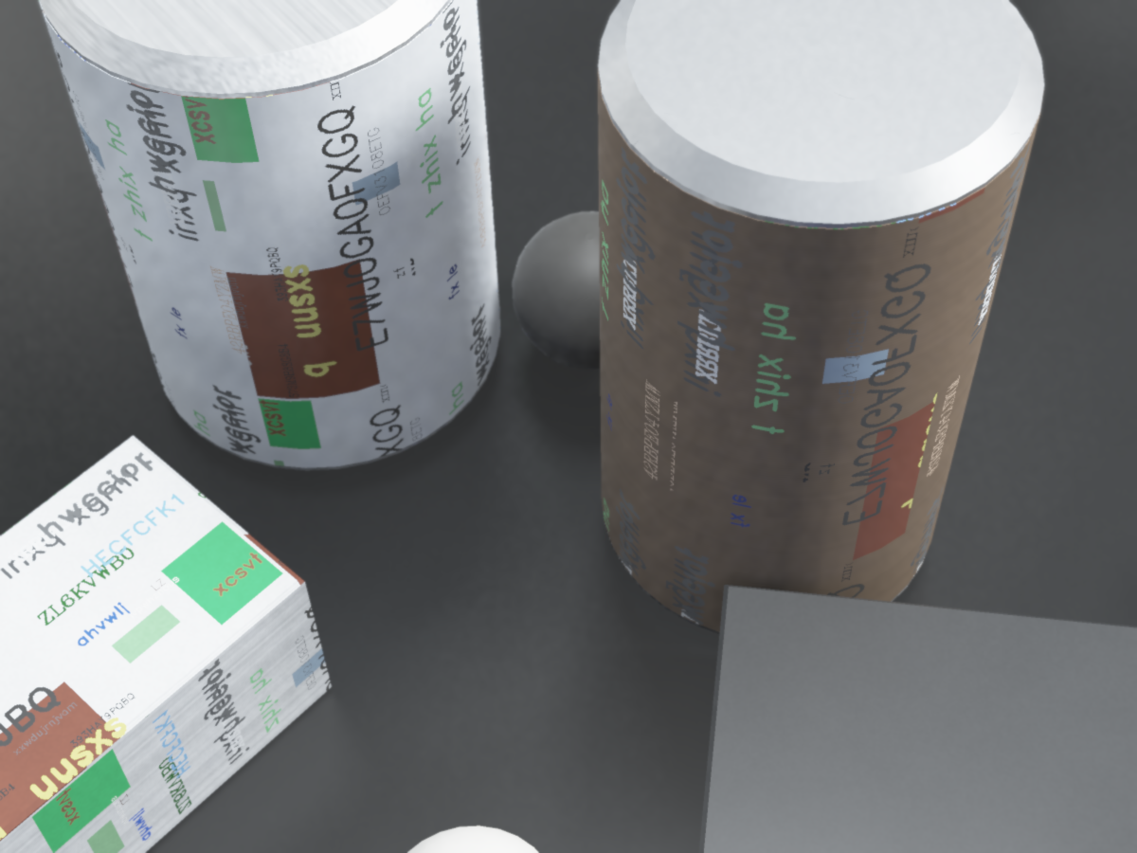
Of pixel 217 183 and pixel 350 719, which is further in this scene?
pixel 350 719

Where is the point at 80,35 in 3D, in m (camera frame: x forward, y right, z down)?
(0.292, -0.079, -0.063)

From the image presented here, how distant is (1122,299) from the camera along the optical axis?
39.6cm

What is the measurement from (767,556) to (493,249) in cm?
9.1

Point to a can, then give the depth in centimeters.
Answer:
(797, 281), 26.0 centimeters

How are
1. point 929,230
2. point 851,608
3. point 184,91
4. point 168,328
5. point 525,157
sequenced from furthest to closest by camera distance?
point 525,157 > point 168,328 > point 851,608 > point 184,91 > point 929,230

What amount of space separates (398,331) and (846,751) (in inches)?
4.48

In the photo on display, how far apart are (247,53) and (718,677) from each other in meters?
0.13

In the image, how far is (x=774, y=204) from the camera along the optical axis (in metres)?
0.25

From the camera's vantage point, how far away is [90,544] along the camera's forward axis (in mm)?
315

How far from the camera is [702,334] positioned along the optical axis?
276 millimetres

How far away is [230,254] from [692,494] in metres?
0.09

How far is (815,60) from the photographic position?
26.4 cm

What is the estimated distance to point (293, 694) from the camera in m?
0.33

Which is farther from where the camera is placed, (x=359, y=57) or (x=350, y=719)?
(x=350, y=719)

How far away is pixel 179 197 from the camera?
30.7 centimetres

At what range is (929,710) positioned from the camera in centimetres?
30.7

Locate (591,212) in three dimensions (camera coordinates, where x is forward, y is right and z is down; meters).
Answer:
(0.374, 0.005, -0.044)
